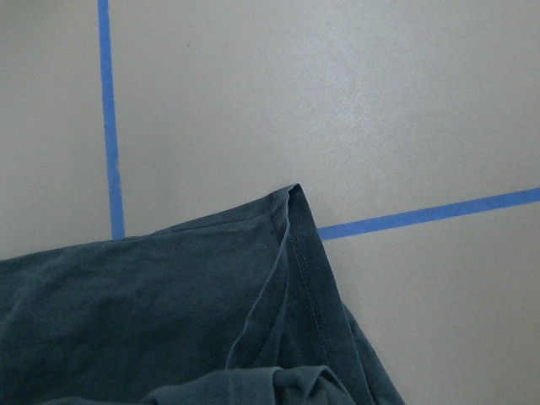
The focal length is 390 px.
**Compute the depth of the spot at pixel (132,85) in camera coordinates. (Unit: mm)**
Roughly 333 millimetres from the viewpoint.

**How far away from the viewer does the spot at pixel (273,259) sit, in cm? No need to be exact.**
The depth is 28 centimetres.

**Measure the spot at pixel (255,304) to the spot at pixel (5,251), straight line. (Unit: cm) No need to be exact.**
approx 19 centimetres

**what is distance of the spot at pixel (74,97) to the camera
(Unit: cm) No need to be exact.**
It's roughly 33 centimetres from the lens.

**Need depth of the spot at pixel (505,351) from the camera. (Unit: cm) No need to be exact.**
The spot at pixel (505,351) sits about 26 centimetres away.

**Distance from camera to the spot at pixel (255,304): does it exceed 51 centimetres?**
Nope.

